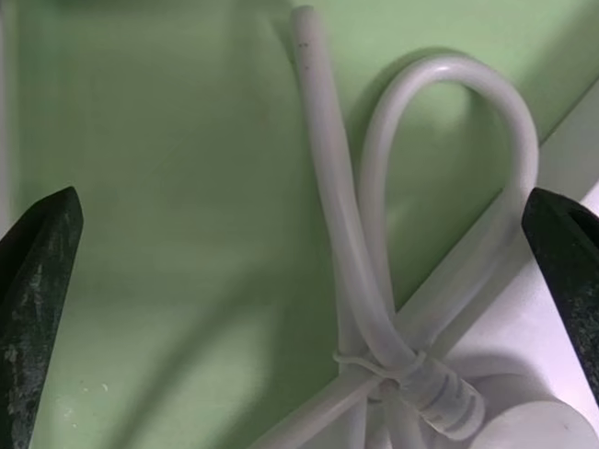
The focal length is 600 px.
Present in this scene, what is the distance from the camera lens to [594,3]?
0.15 meters

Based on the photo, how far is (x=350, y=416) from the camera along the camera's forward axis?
0.418ft

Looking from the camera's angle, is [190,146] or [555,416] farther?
[190,146]

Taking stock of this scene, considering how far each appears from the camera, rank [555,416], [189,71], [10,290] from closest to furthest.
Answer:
[10,290] → [555,416] → [189,71]

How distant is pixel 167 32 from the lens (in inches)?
5.54

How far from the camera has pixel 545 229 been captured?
0.12m

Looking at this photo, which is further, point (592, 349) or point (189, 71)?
point (189, 71)

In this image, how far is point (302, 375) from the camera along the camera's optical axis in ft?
0.53

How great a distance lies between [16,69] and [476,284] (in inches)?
4.68

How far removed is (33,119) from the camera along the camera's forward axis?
14.2 centimetres

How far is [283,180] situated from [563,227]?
68 mm

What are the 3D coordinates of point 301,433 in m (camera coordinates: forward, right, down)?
(0.124, 0.000, 0.044)

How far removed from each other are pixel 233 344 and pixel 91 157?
6.1 cm

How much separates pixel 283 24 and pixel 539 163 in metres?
0.07

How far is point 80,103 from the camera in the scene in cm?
14.1

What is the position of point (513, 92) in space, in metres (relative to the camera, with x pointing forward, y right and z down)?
(0.148, 0.051, -0.032)

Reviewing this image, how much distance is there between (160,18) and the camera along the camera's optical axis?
0.459ft

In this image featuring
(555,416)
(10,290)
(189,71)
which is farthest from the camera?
(189,71)

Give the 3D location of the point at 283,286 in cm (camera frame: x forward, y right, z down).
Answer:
(15.7, -0.4, 1.6)

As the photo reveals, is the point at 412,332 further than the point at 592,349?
Yes

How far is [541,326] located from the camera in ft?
0.43

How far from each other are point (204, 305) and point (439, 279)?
0.200 ft

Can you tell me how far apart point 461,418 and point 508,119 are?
7.3 cm
